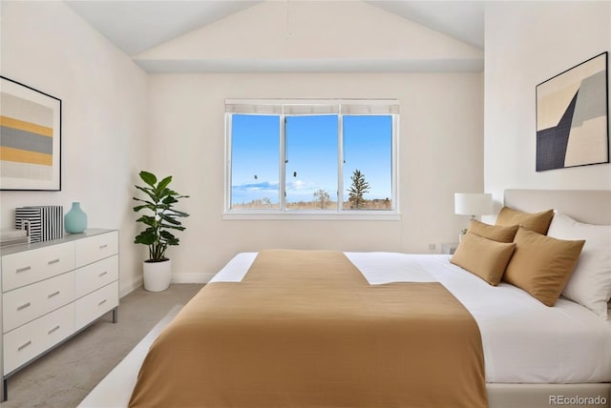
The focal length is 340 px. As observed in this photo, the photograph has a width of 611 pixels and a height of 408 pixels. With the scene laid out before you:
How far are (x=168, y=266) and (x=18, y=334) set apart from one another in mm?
2044

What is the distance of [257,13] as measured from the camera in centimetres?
394

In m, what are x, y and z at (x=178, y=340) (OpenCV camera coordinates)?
(-0.53, 0.57, 1.43)

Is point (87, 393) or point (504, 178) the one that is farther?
point (504, 178)

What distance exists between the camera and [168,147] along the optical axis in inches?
172

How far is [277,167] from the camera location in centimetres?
451

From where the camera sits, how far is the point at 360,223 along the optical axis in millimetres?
4379

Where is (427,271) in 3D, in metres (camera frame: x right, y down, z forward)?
(0.84, 0.46, 2.38)

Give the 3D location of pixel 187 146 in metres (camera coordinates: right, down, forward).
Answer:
(-1.50, -0.73, 4.38)

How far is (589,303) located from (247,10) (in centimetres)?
409

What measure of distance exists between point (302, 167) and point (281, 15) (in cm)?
178

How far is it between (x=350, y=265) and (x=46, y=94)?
2689mm

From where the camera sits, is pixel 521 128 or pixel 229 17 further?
pixel 229 17

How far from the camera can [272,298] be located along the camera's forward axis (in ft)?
5.70

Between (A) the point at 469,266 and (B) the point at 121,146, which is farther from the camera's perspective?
(B) the point at 121,146

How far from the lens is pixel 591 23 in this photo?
79.9 inches

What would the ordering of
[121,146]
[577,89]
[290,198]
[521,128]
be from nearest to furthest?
[577,89]
[521,128]
[121,146]
[290,198]

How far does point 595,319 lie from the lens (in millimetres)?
1560

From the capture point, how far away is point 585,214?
203cm

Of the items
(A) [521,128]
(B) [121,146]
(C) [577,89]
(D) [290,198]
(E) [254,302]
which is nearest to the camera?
(E) [254,302]

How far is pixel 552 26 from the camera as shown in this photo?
2.37m

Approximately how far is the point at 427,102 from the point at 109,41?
12.0 ft

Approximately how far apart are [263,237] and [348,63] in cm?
235
